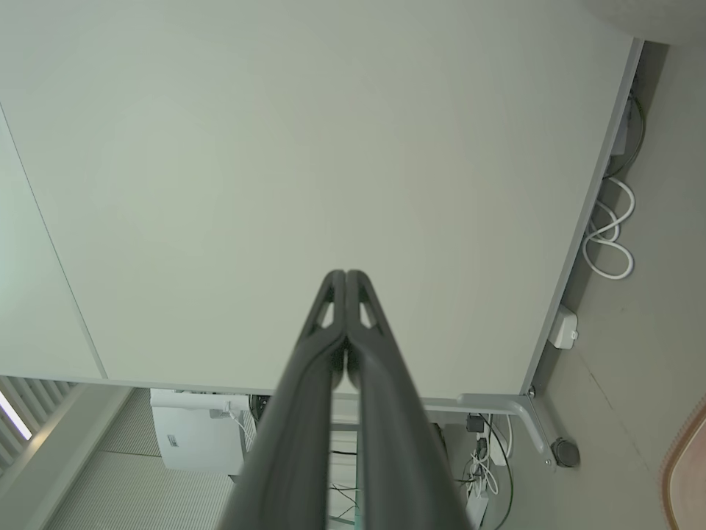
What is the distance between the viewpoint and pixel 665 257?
0.601 meters

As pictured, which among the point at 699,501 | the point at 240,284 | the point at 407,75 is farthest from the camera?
the point at 240,284

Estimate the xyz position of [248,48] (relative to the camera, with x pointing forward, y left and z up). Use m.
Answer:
(0.595, 0.177, 0.366)

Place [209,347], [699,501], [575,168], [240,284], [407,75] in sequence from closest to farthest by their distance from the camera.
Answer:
[699,501], [407,75], [575,168], [240,284], [209,347]

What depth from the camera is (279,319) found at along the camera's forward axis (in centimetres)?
88.1

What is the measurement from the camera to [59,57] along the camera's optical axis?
0.603 m

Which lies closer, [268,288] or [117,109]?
[117,109]

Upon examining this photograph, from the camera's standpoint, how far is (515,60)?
1.944 feet

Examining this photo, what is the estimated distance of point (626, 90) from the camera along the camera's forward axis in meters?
0.607

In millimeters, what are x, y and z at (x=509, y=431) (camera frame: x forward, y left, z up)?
(1244, -544, -581)

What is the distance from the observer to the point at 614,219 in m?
0.725

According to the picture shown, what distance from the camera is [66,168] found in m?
0.703

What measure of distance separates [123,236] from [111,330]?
0.980ft

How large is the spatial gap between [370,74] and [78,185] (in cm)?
62.9

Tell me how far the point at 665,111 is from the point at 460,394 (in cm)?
78.1

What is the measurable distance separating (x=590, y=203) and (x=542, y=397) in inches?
23.27

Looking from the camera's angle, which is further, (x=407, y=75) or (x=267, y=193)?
(x=267, y=193)

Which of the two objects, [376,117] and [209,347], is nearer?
[376,117]

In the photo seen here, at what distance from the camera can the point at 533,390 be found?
3.400ft

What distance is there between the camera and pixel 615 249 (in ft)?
2.383

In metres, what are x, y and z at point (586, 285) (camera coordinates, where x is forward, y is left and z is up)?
(0.823, -0.539, -0.048)

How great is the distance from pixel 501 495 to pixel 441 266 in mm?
1007

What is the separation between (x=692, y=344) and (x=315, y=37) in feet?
2.558
